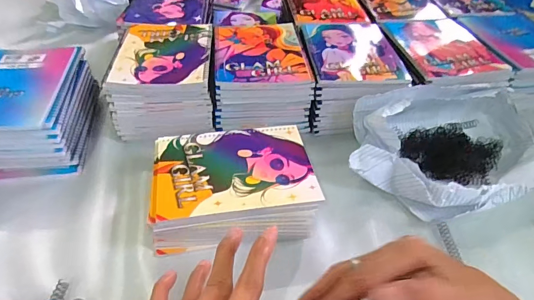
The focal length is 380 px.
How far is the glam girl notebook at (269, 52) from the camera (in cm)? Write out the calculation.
Edge pixels: (215, 70), (309, 66)
Actual size: about 16.0 cm
Size in pixels = sqrt((309 - 215)^2 + (70 - 66)^2) = 94 px
Depth = focal length * actual size / size in pixels = 380 * 16.0 / 94 = 64.7 cm
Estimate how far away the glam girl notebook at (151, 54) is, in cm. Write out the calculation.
Edge pixels: (115, 54), (209, 55)
Actual size: about 15.5 cm
Size in pixels = sqrt((209 - 115)^2 + (55 - 54)^2) = 94 px
Depth = focal length * actual size / size in pixels = 380 * 15.5 / 94 = 62.7 cm
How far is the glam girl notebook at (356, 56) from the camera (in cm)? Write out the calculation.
Edge pixels: (301, 26), (410, 81)
Actual size: about 21.3 cm
Size in pixels = sqrt((410 - 301)^2 + (81 - 26)^2) = 122 px
Depth = focal length * actual size / size in pixels = 380 * 21.3 / 122 = 66.3 cm
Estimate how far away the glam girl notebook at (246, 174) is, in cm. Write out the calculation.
Edge pixels: (151, 181), (310, 160)
Actual size: about 20.7 cm
Size in pixels = sqrt((310 - 151)^2 + (181 - 160)^2) = 160 px
Depth = focal length * actual size / size in pixels = 380 * 20.7 / 160 = 49.2 cm
